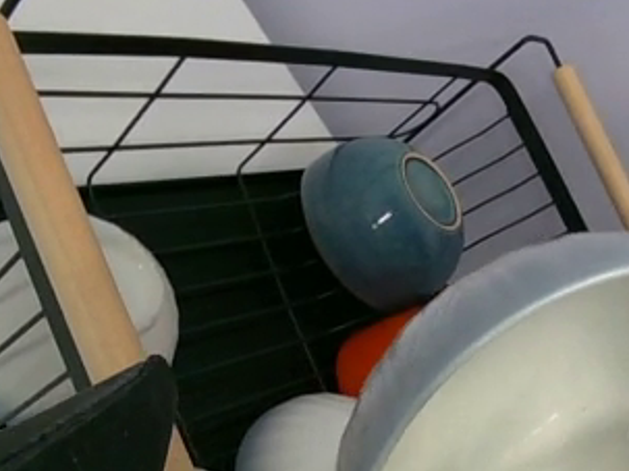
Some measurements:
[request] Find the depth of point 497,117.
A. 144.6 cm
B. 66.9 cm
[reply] B
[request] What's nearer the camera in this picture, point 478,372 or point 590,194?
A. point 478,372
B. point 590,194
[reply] A
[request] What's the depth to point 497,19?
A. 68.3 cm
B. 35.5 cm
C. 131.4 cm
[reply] A
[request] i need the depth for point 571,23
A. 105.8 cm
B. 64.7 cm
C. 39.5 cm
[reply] B
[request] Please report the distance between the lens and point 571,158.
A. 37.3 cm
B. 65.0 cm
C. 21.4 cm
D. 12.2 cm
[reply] B
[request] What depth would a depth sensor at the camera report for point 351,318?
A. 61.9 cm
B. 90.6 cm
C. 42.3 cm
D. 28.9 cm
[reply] A
